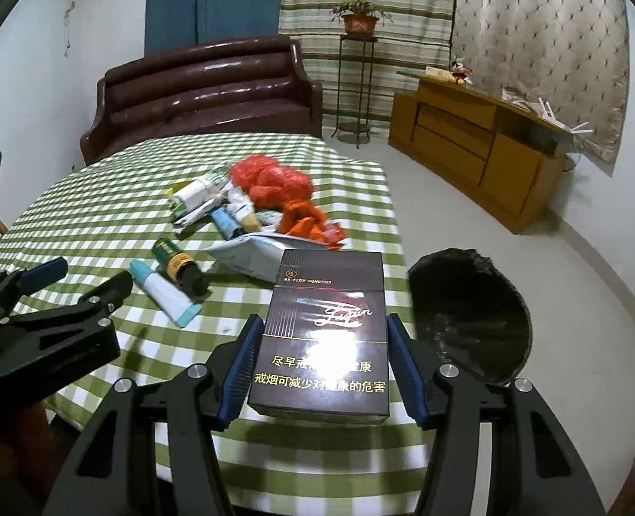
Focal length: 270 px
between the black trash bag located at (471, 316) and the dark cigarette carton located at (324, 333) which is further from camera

The black trash bag

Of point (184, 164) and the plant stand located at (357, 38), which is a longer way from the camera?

The plant stand located at (357, 38)

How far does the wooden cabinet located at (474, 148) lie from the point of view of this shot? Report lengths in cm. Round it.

Approximately 131 centimeters

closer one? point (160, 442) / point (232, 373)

Point (232, 373)

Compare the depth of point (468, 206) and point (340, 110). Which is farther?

Point (340, 110)

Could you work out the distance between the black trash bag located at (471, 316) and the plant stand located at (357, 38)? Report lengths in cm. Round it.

Approximately 211 centimeters

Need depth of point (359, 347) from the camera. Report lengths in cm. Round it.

Approximately 10 centimeters

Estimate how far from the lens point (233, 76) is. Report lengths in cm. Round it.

Approximately 182 centimeters

